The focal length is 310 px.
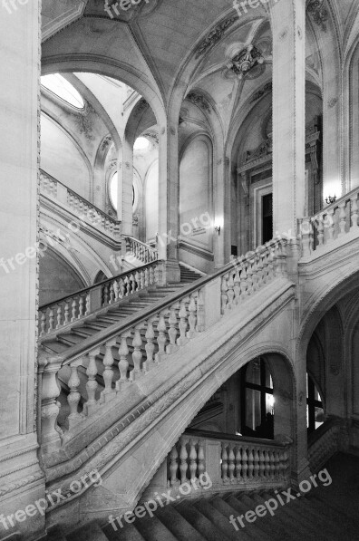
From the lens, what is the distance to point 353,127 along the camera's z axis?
7.50 metres

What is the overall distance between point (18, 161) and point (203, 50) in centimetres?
850

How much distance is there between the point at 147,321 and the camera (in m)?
3.72

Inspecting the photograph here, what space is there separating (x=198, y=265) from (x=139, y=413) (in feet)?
31.9

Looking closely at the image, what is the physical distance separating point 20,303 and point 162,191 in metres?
7.29

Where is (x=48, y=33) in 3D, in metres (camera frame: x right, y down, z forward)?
(-2.99, -5.42, 7.10)

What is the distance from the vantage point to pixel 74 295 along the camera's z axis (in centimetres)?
717

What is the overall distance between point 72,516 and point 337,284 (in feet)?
14.7

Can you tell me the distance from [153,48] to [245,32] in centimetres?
257

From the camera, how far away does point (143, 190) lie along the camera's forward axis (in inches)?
602

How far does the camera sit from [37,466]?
7.95 ft

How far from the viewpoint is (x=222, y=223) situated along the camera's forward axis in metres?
11.6

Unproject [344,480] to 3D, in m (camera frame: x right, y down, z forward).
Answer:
(3.30, 4.20, 6.19)

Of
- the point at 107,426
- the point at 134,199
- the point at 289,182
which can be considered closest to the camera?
the point at 107,426

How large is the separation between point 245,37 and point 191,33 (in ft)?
5.13

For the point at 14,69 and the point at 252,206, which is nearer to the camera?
the point at 14,69

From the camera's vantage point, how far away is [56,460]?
258cm

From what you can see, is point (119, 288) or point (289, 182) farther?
point (119, 288)

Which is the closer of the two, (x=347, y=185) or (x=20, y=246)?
(x=20, y=246)

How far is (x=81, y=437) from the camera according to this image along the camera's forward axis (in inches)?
109

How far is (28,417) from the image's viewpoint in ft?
7.95

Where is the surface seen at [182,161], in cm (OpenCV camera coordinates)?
(14, -485, 1386)

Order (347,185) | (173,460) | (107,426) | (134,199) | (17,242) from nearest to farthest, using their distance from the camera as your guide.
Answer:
(17,242)
(107,426)
(173,460)
(347,185)
(134,199)
